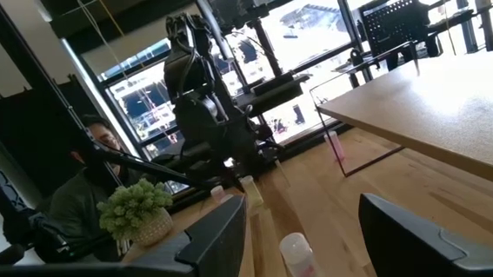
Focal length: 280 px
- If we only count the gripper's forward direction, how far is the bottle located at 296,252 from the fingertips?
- About 0.16 m.
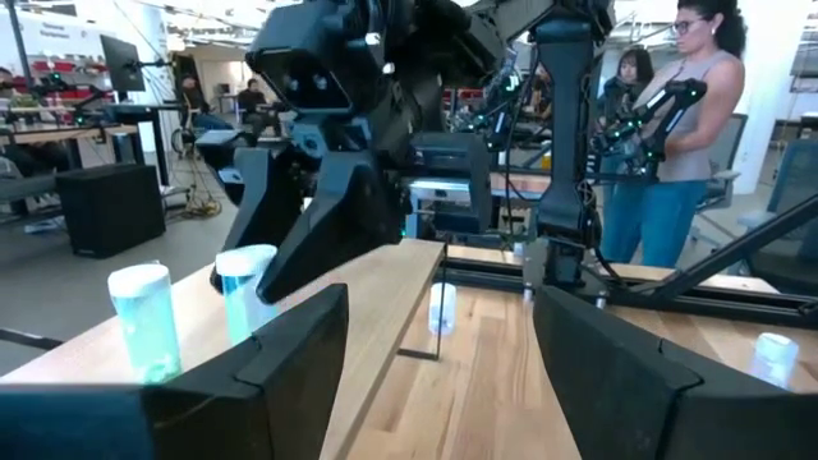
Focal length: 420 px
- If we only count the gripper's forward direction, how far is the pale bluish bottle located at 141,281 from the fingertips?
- About 0.09 m.
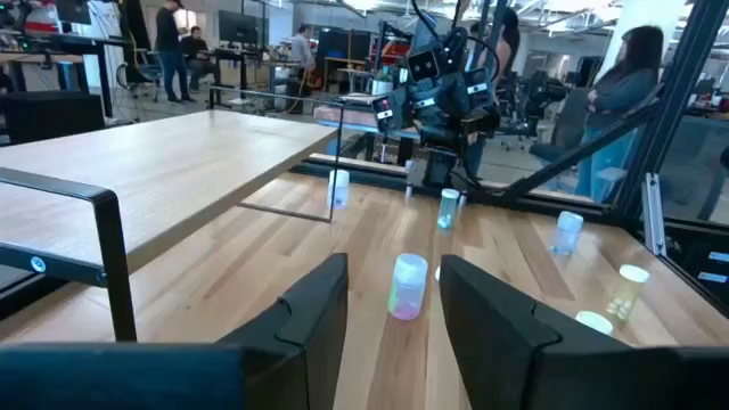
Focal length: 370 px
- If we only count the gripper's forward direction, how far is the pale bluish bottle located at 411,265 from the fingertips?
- About 0.22 m.
